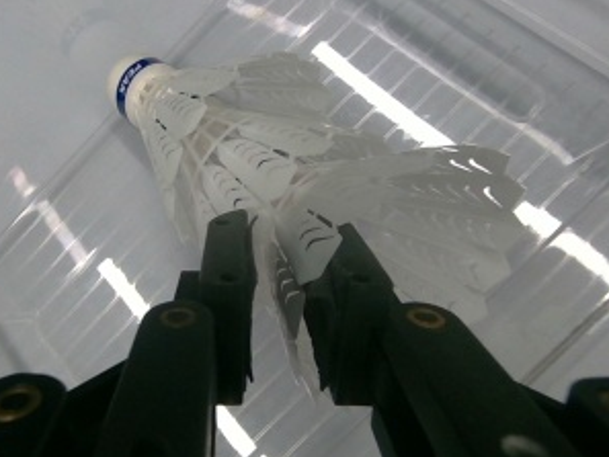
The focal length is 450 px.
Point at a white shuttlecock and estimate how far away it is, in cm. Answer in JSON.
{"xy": [249, 150], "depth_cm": 11.9}
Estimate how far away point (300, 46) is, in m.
0.172
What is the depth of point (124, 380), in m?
0.060
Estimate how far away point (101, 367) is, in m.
0.171
